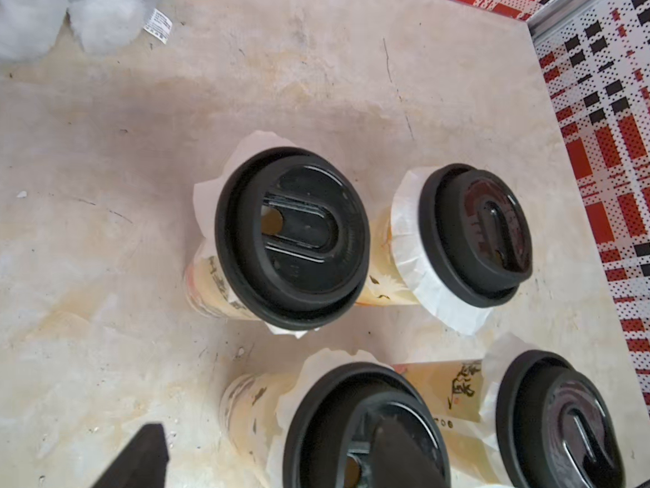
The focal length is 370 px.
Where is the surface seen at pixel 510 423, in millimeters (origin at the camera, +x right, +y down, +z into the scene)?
(105, 97, 243)

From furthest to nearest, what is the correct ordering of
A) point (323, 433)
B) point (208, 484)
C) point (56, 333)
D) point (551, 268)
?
point (551, 268) > point (208, 484) > point (56, 333) > point (323, 433)

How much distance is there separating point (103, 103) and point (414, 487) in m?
0.37

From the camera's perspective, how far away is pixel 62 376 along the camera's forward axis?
10.28 inches

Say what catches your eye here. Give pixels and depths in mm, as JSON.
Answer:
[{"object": "lidded cup", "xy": [327, 447], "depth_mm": 165}]

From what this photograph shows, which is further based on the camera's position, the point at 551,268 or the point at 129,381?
the point at 551,268

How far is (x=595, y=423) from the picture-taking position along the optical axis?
0.871ft

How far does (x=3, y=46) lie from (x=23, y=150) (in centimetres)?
7.9

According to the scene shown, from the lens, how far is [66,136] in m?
0.29

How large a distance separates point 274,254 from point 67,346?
0.21 meters

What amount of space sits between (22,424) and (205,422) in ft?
0.44

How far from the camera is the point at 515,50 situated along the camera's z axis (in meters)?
0.71

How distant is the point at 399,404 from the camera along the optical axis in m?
0.19

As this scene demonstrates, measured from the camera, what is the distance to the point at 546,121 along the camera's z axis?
27.65 inches

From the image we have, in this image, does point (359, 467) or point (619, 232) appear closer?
point (359, 467)

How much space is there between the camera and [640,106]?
2.284 ft

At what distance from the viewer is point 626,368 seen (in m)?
0.65

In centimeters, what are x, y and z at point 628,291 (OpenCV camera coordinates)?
(50.1, 7.3, 72.8)
